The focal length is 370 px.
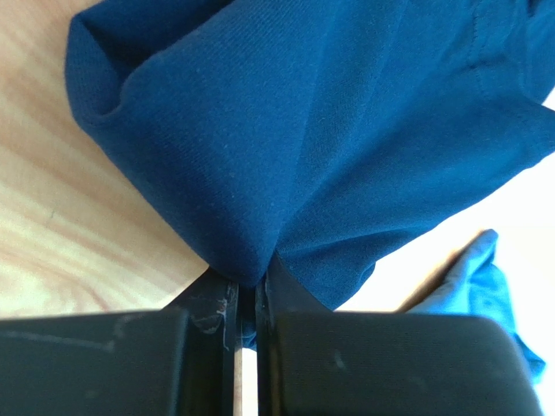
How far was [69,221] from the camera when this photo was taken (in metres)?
0.098

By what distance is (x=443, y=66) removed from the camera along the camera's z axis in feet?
0.680

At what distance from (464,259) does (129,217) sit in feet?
1.301

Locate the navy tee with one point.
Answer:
(303, 130)

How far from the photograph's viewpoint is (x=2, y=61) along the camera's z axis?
73mm

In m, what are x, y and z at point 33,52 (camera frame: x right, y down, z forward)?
(-0.053, -0.034, 0.076)

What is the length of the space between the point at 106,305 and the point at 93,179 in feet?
0.151

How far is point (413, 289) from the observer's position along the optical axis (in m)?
0.364

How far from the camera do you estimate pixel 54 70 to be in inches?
3.18

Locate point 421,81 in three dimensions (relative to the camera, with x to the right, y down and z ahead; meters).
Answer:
(0.074, -0.065, 0.198)

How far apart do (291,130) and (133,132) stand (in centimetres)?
4.7

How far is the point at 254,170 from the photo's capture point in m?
0.102

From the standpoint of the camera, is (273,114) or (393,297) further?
(393,297)

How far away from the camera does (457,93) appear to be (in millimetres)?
223

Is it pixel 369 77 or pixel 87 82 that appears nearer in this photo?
pixel 87 82

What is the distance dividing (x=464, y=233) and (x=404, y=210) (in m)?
0.244

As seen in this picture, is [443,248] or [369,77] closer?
[369,77]

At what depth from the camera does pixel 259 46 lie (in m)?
0.093
